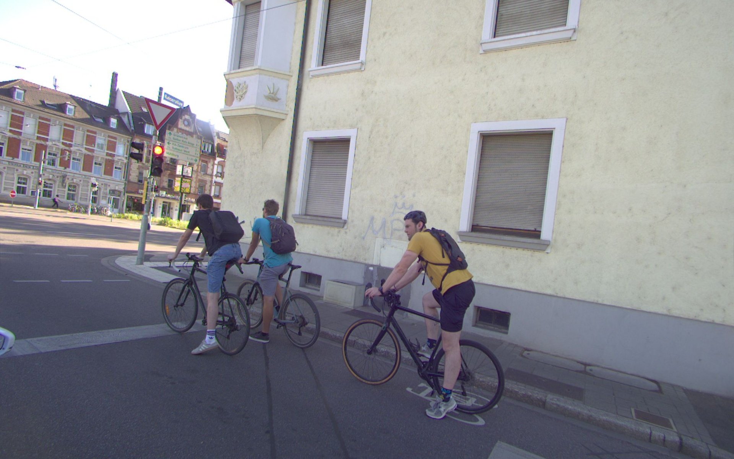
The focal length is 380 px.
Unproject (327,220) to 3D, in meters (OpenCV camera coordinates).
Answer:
(-0.90, -0.40, 8.26)

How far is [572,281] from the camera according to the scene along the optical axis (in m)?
5.89

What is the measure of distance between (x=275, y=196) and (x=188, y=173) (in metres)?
28.3

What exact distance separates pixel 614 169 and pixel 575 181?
54 centimetres

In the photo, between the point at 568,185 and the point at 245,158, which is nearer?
the point at 568,185

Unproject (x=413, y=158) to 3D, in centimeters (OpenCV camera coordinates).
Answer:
(87, -154, 738)

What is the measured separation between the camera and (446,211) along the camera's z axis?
7.01 m

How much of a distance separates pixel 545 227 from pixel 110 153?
61.4 meters

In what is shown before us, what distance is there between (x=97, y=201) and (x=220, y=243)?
5961cm

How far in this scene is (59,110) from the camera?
4794 centimetres

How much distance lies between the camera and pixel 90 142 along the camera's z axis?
50283mm

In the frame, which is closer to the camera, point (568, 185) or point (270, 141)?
point (568, 185)

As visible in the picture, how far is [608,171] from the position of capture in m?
5.72

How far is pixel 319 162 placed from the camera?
8.83 m

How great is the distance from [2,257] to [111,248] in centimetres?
448

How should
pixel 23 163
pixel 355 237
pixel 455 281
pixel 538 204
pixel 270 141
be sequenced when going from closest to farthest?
pixel 455 281 → pixel 538 204 → pixel 355 237 → pixel 270 141 → pixel 23 163

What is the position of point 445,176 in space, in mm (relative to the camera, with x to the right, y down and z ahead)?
(1436, -1127, 7004)

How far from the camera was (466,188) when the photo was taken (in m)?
6.81

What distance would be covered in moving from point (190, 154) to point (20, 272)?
4.96 meters

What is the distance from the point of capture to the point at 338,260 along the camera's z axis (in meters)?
8.12

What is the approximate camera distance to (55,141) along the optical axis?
155 feet

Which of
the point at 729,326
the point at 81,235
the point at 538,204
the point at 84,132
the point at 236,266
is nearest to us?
the point at 236,266

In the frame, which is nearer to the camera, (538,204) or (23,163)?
(538,204)
